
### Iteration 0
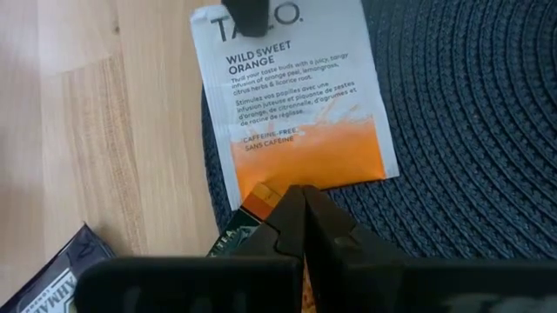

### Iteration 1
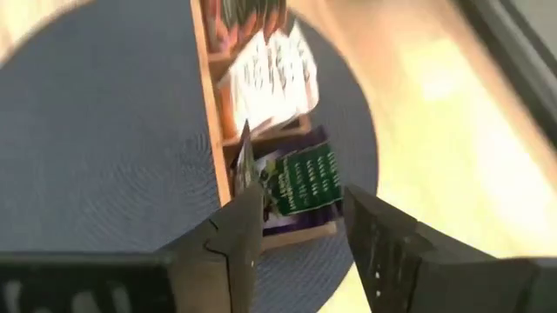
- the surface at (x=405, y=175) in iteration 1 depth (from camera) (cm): 27
